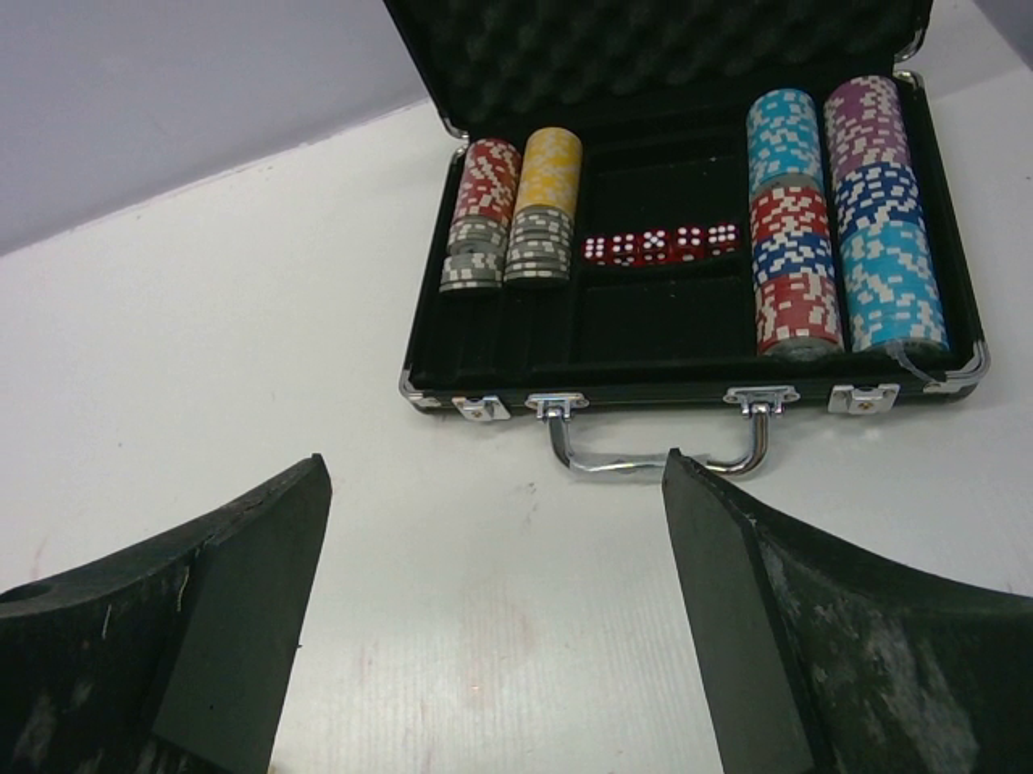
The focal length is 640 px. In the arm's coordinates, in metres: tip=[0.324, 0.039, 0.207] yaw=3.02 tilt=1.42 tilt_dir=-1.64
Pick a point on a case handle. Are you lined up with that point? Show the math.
Case handle: at (759, 402)
Going straight down, the gripper lands at: (633, 625)
Gap right in the image ≈ 0.075 m
Gap up in the image ≈ 0.093 m
Image right, in the arm's axes = (cos(yaw), sin(yaw)) = (cos(3.02), sin(3.02)) = (-0.993, 0.121)
Image up, in the arm's axes = (-sin(yaw), cos(yaw)) = (-0.121, -0.993)
Move = gap right × image right + gap up × image up = 0.075 × (-0.993, 0.121) + 0.093 × (-0.121, -0.993) = (-0.086, -0.083) m
Goal = tip + move = (0.324, 0.039) + (-0.086, -0.083) = (0.238, -0.044) m
Distance to move = √((-0.086)² + (-0.083)²) = 0.120 m
Lined up (within 0.02 m)? 0.120 ≥ 0.02, so no
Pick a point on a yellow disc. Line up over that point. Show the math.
Yellow disc: at (551, 178)
Going straight down, the gripper lands at: (633, 625)
Gap right in the image ≈ -0.018 m
Gap up in the image ≈ 0.263 m
Image right, in the arm's axes = (cos(yaw), sin(yaw)) = (cos(3.02), sin(3.02)) = (-0.993, 0.121)
Image up, in the arm's axes = (-sin(yaw), cos(yaw)) = (-0.121, -0.993)
Move = gap right × image right + gap up × image up = -0.018 × (-0.993, 0.121) + 0.263 × (-0.121, -0.993) = (-0.014, -0.263) m
Goal = tip + move = (0.324, 0.039) + (-0.014, -0.263) = (0.310, -0.224) m
Distance to move = √((-0.014)² + (-0.263)²) = 0.263 m
Already lined up (within 0.02 m)? 0.263 ≥ 0.02, so no
